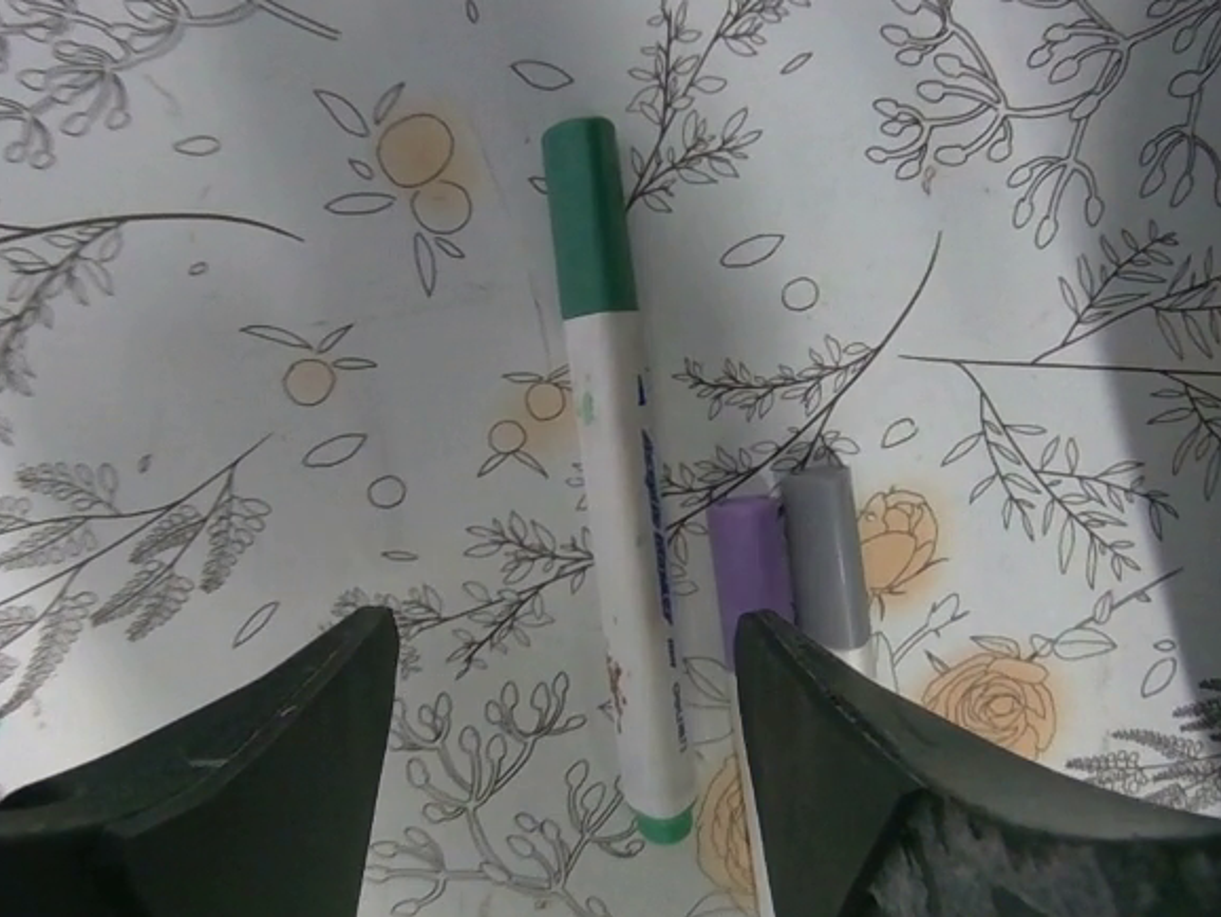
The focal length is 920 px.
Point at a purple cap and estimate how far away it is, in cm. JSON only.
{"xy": [744, 518], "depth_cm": 15.5}
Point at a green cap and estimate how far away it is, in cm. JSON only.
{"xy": [596, 279], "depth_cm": 14.7}
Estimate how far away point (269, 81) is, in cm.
14.7
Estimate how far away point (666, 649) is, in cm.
15.4
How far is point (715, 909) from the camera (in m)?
0.173
